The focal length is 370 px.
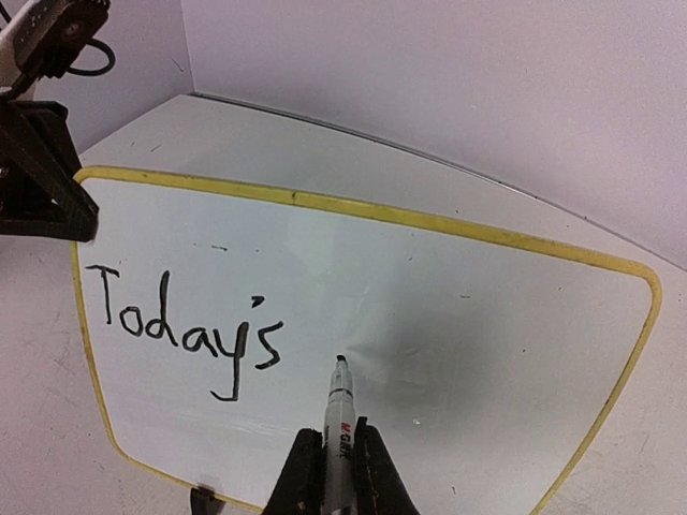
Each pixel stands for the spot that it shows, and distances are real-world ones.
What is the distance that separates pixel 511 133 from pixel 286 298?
1.588ft

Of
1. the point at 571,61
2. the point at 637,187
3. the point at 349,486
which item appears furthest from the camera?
the point at 637,187

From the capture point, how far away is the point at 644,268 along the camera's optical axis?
0.124 meters

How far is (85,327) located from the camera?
0.589ft

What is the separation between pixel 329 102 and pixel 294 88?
8.0cm

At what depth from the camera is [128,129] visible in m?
0.626

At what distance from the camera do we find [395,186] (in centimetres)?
49.2

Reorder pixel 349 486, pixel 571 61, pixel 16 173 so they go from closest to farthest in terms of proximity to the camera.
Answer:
1. pixel 349 486
2. pixel 16 173
3. pixel 571 61

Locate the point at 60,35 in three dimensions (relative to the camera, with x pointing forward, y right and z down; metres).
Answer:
(0.127, -0.139, -0.113)

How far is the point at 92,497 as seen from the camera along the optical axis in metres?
0.215

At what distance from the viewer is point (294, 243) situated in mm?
144

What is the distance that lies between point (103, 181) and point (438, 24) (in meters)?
0.483

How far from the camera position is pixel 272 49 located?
614 mm

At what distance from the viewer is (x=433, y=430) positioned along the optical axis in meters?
0.162

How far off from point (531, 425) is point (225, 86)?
2.712ft

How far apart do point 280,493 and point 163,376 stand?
143 millimetres

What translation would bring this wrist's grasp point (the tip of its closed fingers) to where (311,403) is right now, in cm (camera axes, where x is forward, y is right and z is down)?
(7.3, -1.4, 1.8)

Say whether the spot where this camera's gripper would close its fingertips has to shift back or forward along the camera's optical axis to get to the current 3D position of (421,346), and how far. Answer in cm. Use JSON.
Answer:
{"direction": "forward", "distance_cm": 5.5}

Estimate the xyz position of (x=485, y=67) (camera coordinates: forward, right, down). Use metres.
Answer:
(0.444, 0.211, -0.269)

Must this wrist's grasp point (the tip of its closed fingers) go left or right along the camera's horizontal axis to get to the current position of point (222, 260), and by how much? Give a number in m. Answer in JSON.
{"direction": "left", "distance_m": 0.050}

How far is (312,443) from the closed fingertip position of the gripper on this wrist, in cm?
1.6

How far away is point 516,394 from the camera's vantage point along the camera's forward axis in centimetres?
15.0

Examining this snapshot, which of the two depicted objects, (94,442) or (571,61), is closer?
(94,442)

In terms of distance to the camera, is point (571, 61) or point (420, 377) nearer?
point (420, 377)

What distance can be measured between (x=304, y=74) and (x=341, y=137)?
0.522 ft

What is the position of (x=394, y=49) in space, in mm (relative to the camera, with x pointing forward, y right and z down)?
(501, 90, -320)

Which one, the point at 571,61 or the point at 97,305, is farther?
the point at 571,61
